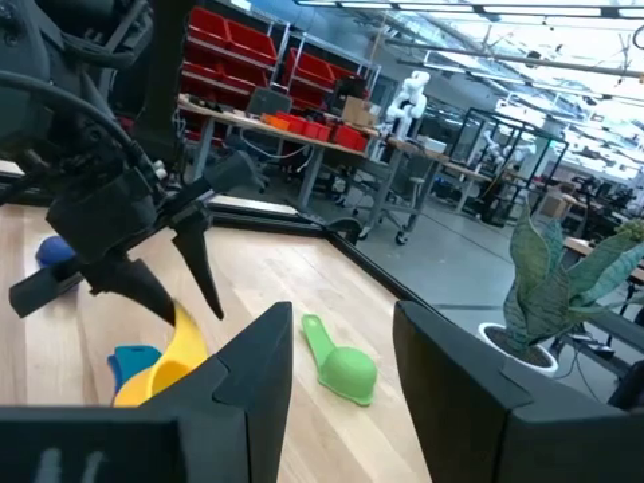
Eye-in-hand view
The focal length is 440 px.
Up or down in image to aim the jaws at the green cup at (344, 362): Down
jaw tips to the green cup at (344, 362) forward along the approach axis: 11 inches
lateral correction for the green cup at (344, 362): Right
